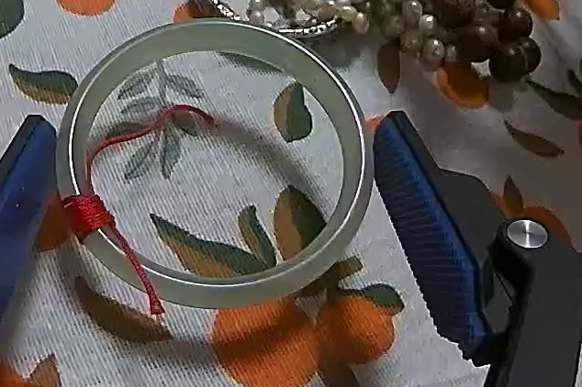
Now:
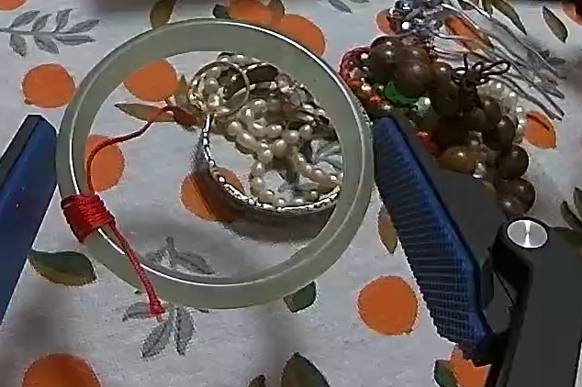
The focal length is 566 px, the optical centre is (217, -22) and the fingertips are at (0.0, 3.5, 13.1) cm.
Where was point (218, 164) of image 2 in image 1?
out of view
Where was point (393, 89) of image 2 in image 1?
out of view
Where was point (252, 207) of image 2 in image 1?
[247, 29]
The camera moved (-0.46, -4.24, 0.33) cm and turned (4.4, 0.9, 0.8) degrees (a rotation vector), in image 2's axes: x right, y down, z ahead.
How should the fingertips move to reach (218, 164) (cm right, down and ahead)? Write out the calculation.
In image 1: out of view, so can't triangulate
Depth ≈ 18.4 cm
Right of the camera ≈ 0.0 cm
Down from the camera ≈ 6.3 cm
From the fingertips = (right, down, depth) − fingertips = (0.0, 6.3, 18.4) − (0.0, 3.5, 13.1) = (0.0, 2.8, 5.3) cm
Between the fingers? no
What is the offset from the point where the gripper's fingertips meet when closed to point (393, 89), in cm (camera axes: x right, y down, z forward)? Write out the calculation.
In image 1: out of view, so can't triangulate
Depth ≈ 19.7 cm
Right of the camera ≈ 6.4 cm
Down from the camera ≈ 4.0 cm
From the fingertips = (right, down, depth) − fingertips = (6.4, 4.0, 19.7) − (0.0, 3.5, 13.1) = (6.4, 0.5, 6.6) cm
Between the fingers? no
